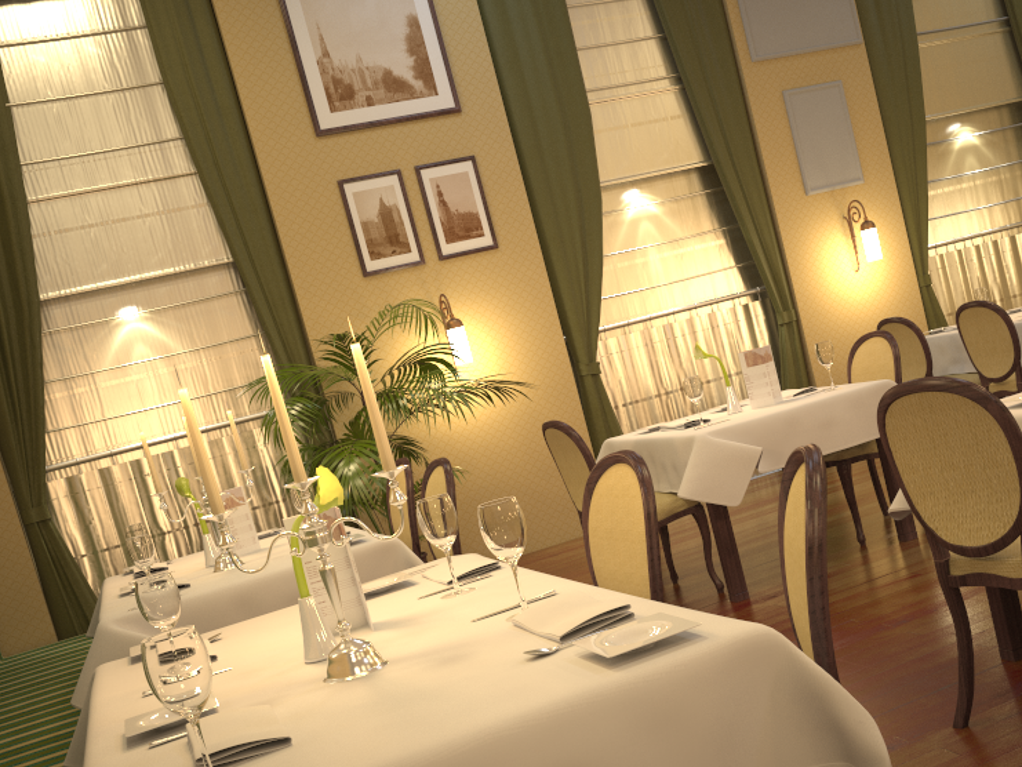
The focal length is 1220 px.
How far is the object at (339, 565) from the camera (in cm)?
266.5
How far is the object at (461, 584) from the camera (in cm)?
289.8
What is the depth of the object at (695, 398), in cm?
555.8
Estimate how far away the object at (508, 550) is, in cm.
235.5
